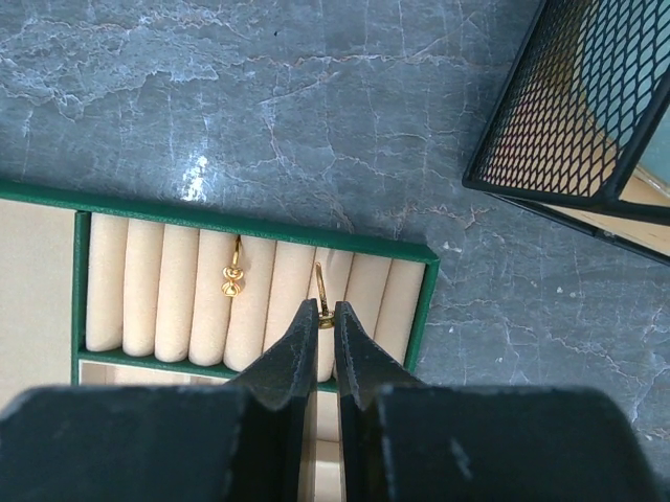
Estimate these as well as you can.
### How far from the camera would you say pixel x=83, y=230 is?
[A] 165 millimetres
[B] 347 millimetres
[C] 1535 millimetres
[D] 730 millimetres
A

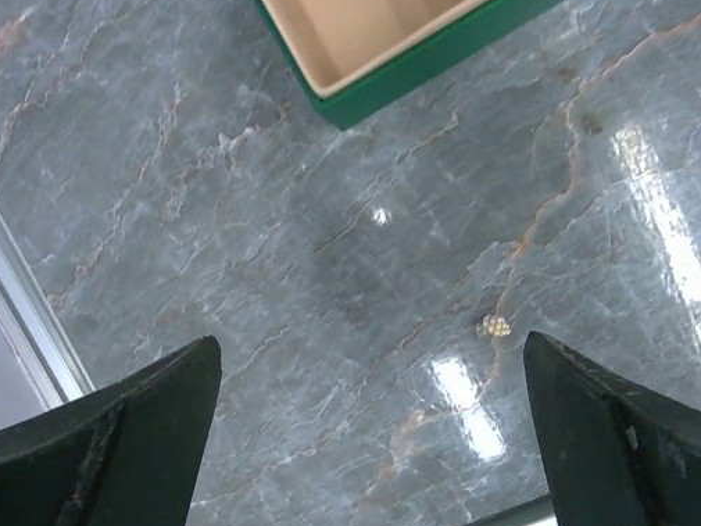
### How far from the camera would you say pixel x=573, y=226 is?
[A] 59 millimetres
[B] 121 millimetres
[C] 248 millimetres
C

